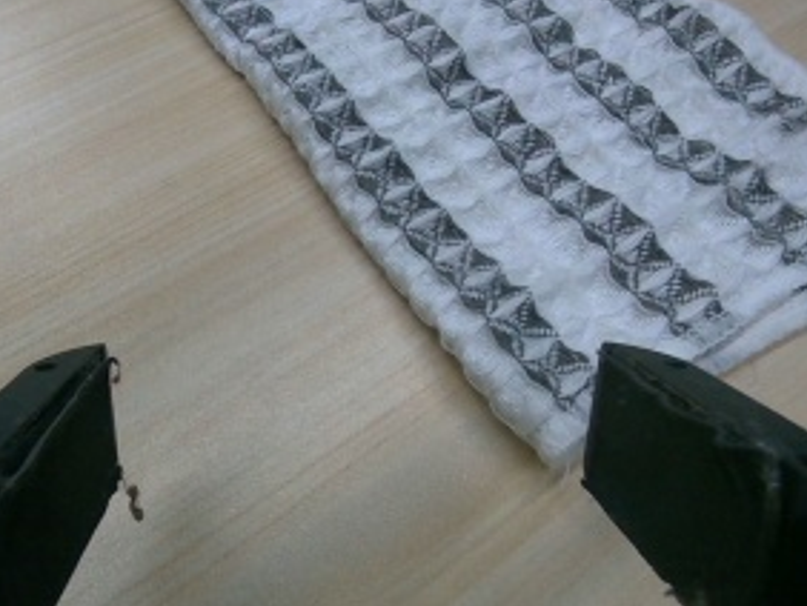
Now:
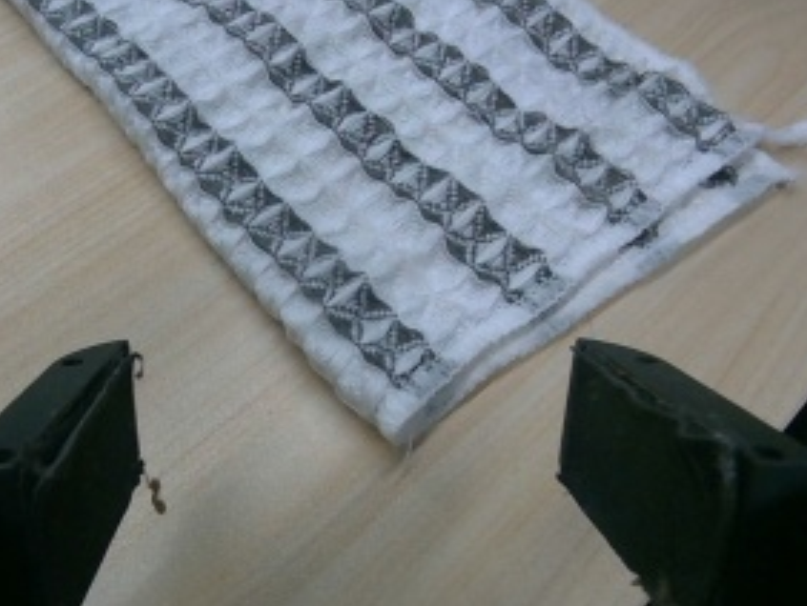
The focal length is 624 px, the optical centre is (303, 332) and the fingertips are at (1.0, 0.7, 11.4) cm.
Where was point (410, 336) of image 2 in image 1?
[573, 358]
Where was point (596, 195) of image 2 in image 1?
[769, 233]
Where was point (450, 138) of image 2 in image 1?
[611, 159]
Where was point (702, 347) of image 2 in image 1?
out of view
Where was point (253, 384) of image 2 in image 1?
[399, 389]
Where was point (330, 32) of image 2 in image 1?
[490, 40]
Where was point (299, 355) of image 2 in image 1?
[451, 365]
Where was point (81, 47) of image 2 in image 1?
[236, 32]
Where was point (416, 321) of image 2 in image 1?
[577, 343]
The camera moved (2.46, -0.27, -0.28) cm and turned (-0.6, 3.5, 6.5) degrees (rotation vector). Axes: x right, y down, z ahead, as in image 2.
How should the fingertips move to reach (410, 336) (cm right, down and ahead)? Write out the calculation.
Match in image 1: (573, 358)
Lens distortion: small
With the camera's turn undone = (573, 358) rotated by (0.6, -3.5, -6.5) degrees = (530, 323)
Parallax in x = 530 − 410 = 120 px
Pixels from centre = 530 − 303 = 227 px
Depth = (focal length × move right − pixels from centre × move ahead) / parallax = (624 × 2.46 − 227 × (-0.28)) / 120 = (1535.04 − (-63.56)) / 120 = 1598.6 / 120 = 13.3 cm
Right of the camera = (x − centre x) × depth / focal length = (410 − 303) × 13.3 / 624 = 2.3 cm
Down from the camera = (y − centre y) × depth / focal length = (336 − 332) × 13.3 / 624 = 0.1 cm
Offset = (right, down, depth) − fingertips = (2.3, 0.1, 13.3) − (1.0, 0.7, 11.4) = (1.3, -0.6, 1.9) cm
Would closing now pinch that exact spot? no
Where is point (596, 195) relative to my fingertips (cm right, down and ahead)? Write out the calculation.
Match in image 1: (769, 233)
Lens distortion: small
With the camera's turn undone = (769, 233) rotated by (0.6, -3.5, -6.5) degrees = (699, 183)
Parallax in x = 699 − 596 = 103 px
Pixels from centre = 699 − 303 = 396 px
Depth = (focal length × move right − pixels from centre × move ahead) / parallax = (624 × 2.46 − 396 × (-0.28)) / 103 = (1535.04 − (-110.88)) / 103 = 1645.92 / 103 = 16.0 cm
Right of the camera = (x − centre x) × depth / focal length = (596 − 303) × 16.0 / 624 = 7.5 cm
Down from the camera = (y − centre y) × depth / focal length = (195 − 332) × 16.0 / 624 = -3.5 cm
Offset = (right, down, depth) − fingertips = (7.5, -3.5, 16.0) − (1.0, 0.7, 11.4) = (6.5, -4.2, 4.6) cm
Would closing now pinch that exact spot? no
